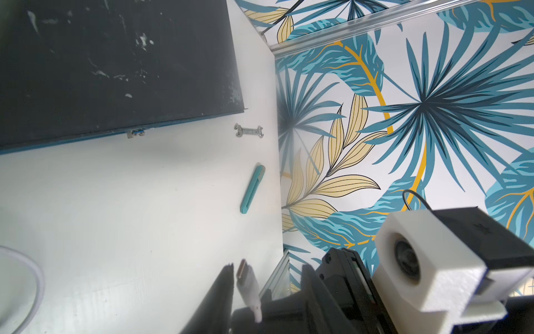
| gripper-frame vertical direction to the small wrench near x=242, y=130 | down |
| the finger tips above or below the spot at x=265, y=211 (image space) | below |
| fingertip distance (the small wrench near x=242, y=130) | 15.3 inches |
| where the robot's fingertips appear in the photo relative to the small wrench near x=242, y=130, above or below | below |
